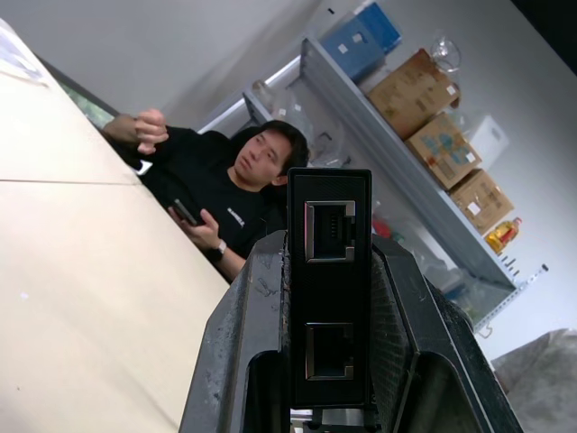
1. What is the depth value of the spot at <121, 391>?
9.0 inches.
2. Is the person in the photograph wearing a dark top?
Yes, the person is wearing a dark top.
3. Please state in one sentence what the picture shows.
The picture shows a tilted view from behind a black gripper holding a dark object with two port-like openings, with a person in black clothing beside a pale table and storage shelving in the background.
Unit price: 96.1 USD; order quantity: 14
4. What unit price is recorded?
96.1 USD
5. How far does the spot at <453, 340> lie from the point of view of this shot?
2.4 inches.
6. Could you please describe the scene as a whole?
The view is strongly tilted, with a pale tabletop on the left and a black gripper holding a dark device with two metal-edged sockets in the foreground. A dark-haired person dressed in black is beside the table with a phone-like object in one hand. Behind the person, grey shelving holds cardboard boxes, a blue container and other items against a light wall.
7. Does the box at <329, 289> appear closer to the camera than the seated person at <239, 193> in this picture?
Yep.
